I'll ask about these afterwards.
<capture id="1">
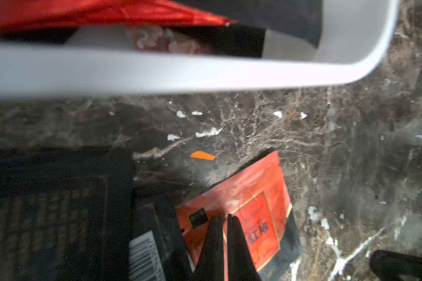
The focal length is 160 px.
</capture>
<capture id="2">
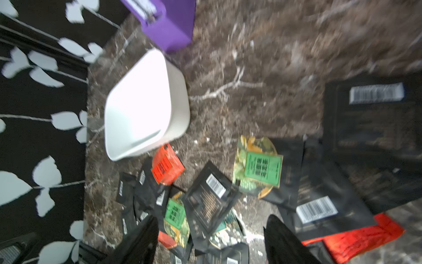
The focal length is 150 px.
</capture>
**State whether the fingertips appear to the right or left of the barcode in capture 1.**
Right

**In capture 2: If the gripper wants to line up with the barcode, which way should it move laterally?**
Right

